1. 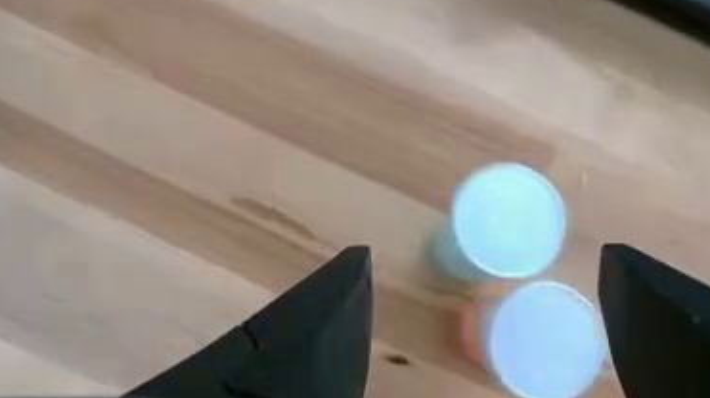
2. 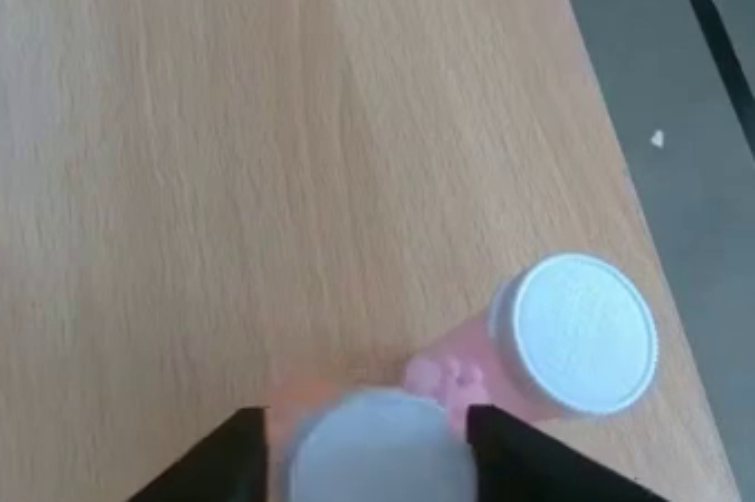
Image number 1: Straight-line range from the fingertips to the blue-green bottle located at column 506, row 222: 1.2 in.
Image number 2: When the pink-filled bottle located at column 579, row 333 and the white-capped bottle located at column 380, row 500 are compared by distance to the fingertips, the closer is the white-capped bottle.
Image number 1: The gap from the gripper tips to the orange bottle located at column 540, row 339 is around 1.4 in.
